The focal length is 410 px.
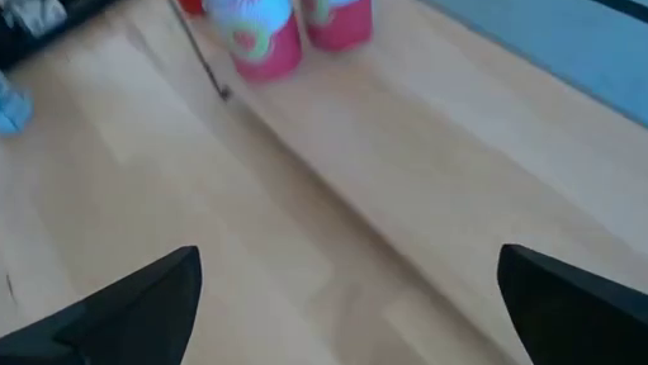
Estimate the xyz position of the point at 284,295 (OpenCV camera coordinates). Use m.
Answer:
(-0.032, 0.092, 0.332)

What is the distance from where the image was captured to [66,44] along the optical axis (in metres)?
0.531

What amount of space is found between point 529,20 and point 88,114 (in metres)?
1.607

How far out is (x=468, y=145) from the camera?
0.327 m

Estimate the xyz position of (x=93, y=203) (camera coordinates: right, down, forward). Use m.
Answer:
(-0.231, 0.021, 0.402)

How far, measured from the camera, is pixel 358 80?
37.4cm

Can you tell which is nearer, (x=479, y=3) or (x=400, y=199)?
(x=400, y=199)

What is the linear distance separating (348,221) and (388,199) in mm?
55

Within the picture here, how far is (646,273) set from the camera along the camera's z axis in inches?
10.45

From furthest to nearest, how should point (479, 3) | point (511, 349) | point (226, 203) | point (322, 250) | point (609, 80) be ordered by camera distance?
point (479, 3)
point (609, 80)
point (226, 203)
point (322, 250)
point (511, 349)

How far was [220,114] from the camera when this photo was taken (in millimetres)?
434

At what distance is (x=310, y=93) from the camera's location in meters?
0.374

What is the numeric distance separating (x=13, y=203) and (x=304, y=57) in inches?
13.28

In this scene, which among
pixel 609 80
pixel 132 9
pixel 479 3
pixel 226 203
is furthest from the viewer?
pixel 479 3

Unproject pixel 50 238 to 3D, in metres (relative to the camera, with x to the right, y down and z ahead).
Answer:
(-0.267, 0.055, 0.388)

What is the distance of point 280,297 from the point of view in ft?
1.089

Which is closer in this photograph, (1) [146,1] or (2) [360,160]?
(2) [360,160]

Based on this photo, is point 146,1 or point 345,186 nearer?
point 345,186

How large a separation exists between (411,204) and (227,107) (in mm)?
232

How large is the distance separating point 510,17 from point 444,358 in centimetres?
163.0

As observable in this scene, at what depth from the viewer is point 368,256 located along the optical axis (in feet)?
1.112

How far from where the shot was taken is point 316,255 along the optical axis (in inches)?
13.61

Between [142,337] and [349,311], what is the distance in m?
0.262
